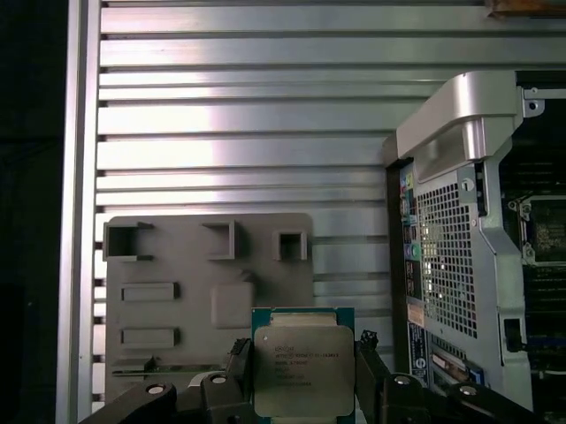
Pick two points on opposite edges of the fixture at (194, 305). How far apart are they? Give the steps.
True size ≈ 21.9 cm
Endpoints: (106, 307), (314, 304)
Size in pixels = √((314 - 106)² + (307 - 304)²) = 208 px
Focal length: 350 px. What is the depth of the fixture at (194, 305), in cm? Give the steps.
Depth = focal length · true size / size in pixels = 350 · 21.9 / 208 = 36.9 cm
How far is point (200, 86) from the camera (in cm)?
39.6
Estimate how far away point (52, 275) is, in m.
1.188
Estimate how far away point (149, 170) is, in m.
0.388
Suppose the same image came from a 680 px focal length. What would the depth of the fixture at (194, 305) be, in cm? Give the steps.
Depth = focal length · true size / size in pixels = 680 · 21.9 / 208 = 71.6 cm
